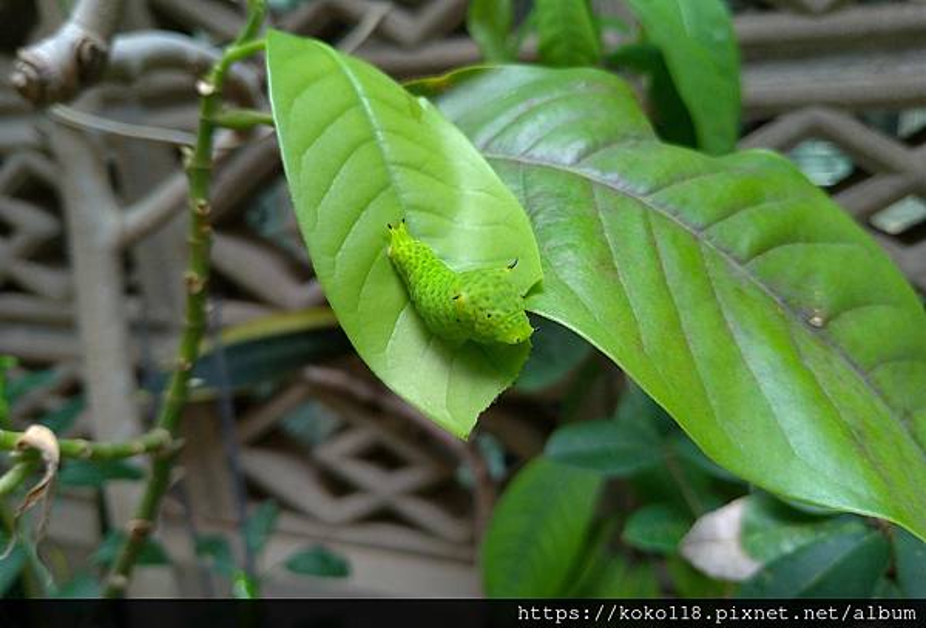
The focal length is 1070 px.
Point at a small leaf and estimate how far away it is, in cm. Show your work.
Location: (824, 568)
Edge pixels: (740, 590), (889, 553)
Size in pixels = √((889 - 740)² + (590 - 553)²) = 154 px
Physical size ≈ 4.4 cm
Depth = focal length · physical size / size in pixels = 1070 · 4.4 / 154 = 30.6 cm
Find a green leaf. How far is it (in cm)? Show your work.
Location: (375, 189)
Edge pixels: (310, 40), (480, 411)
Size in pixels = √((480 - 310)² + (411 - 40)²) = 408 px
Physical size ≈ 8.7 cm
Depth = focal length · physical size / size in pixels = 1070 · 8.7 / 408 = 22.8 cm
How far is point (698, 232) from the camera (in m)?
0.25
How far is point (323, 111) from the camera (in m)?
0.23
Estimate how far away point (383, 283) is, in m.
0.23
